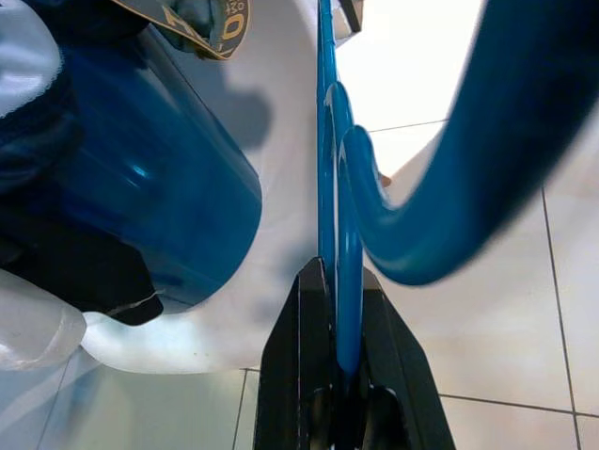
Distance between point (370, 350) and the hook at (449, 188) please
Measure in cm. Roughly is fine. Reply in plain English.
Point (370, 350) and the hook at (449, 188) are 3 cm apart.
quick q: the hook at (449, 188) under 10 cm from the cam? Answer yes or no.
Yes.
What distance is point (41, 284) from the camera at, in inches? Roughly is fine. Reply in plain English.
The depth of point (41, 284) is 9 in.
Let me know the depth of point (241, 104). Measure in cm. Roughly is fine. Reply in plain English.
Measured from the camera, point (241, 104) is 47 cm away.
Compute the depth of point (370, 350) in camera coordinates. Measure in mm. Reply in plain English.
From the viewpoint of this photo, point (370, 350) is 69 mm away.
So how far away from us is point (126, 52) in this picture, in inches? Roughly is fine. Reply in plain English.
The depth of point (126, 52) is 11 in.
